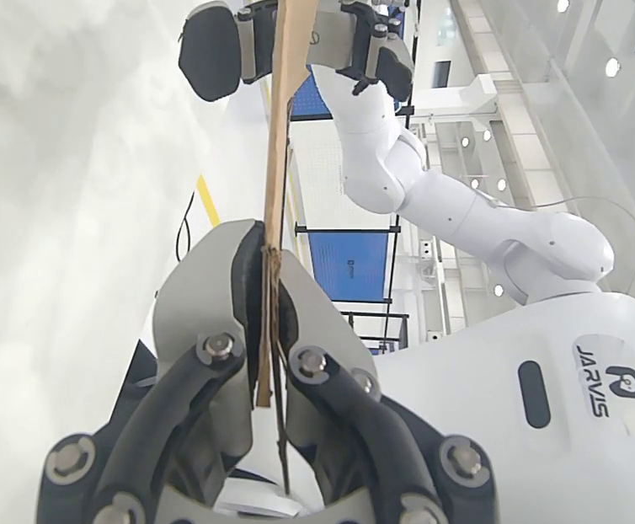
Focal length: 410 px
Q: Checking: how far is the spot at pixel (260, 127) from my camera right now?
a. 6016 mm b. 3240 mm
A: b
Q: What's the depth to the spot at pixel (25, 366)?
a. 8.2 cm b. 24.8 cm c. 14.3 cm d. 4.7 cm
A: b
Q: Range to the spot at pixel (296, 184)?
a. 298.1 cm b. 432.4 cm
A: b
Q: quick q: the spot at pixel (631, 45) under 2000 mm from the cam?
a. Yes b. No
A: b
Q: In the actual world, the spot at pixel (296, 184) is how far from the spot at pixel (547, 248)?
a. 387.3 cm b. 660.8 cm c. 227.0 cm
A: a
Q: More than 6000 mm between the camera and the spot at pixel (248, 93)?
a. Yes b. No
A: b
